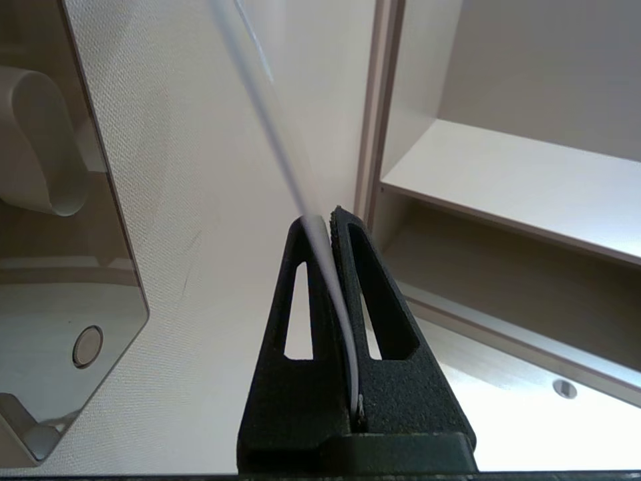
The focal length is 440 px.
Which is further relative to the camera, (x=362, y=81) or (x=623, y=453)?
(x=623, y=453)

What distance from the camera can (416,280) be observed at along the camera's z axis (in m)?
1.348

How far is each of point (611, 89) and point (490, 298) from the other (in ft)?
2.069

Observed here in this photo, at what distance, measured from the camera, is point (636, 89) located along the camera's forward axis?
3.821 feet

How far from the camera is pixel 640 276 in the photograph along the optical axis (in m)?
1.449

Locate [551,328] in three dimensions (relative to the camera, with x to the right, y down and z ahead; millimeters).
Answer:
(644, 247, 1270)

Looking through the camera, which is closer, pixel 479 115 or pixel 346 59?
pixel 346 59

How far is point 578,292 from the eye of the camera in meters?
1.380

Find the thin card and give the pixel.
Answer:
(326,267)

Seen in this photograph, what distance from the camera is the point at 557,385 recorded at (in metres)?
1.179

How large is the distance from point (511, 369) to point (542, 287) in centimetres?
32.2

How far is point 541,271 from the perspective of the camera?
4.712ft

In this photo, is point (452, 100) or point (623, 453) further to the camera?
point (452, 100)

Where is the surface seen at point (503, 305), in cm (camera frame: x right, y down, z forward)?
(53.2, 19.1, 131.9)

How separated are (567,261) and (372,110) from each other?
0.952 m

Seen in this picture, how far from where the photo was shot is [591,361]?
1.191 metres

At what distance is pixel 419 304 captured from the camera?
1277 millimetres

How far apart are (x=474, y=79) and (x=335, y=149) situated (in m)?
0.698
